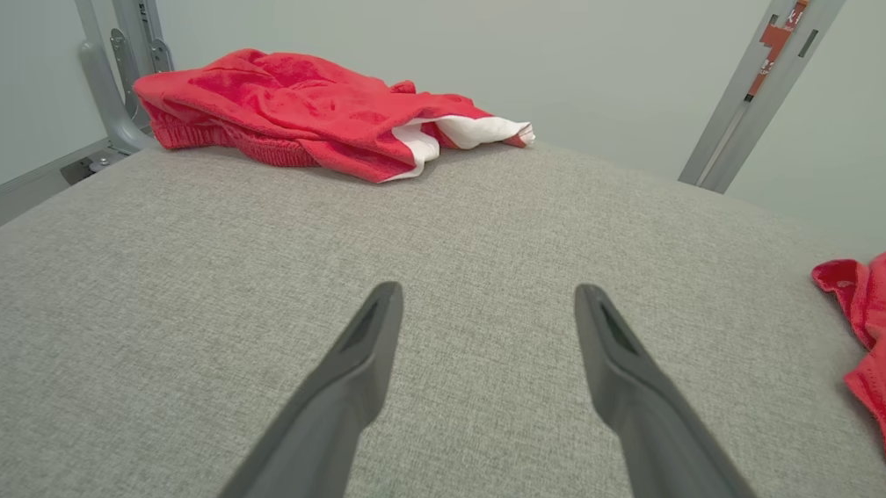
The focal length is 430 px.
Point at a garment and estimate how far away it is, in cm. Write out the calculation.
Location: (282, 104)
Edges: (135, 85), (487, 142)
Apparent size = sqrt((487 - 135)^2 + (142 - 85)^2) = 357 px
True size ≈ 25.5 cm
Depth = focal length * true size / apparent size = 430 * 25.5 / 357 = 30.7 cm
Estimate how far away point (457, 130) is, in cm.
32.5
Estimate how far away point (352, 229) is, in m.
0.252
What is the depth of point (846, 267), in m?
0.274
